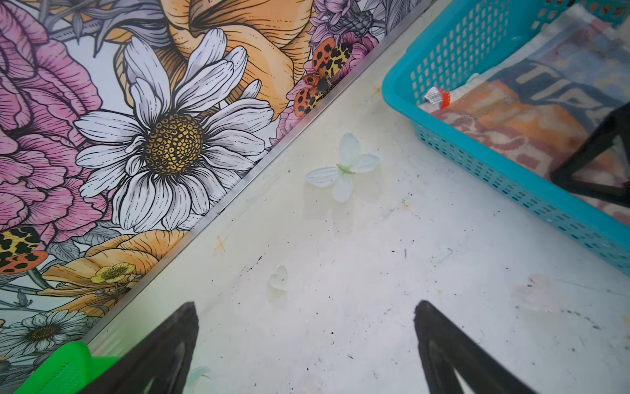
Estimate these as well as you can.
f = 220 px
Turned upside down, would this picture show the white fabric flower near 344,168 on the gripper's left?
Yes

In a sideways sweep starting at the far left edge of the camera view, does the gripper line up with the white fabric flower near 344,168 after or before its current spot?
After

